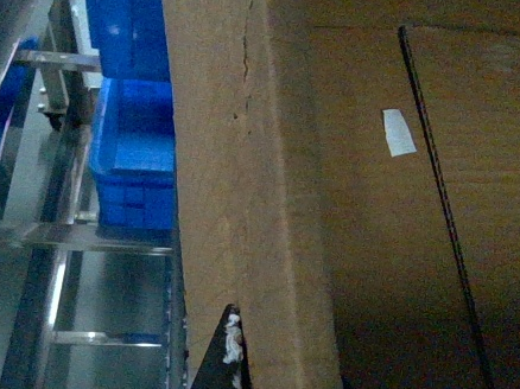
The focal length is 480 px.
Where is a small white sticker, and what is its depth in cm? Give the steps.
Pixel: (395, 127)
Edge pixels: (389, 109), (404, 153)
Size in pixels = √((404 − 389)² + (153 − 109)²) = 46 px
Physical size ≈ 2.8 cm
Distance = focal length × physical size ÷ size in pixels = 480 × 2.8 ÷ 46 = 29.2 cm
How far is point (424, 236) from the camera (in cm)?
25.4
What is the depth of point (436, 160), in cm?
26.7
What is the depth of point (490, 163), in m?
0.268
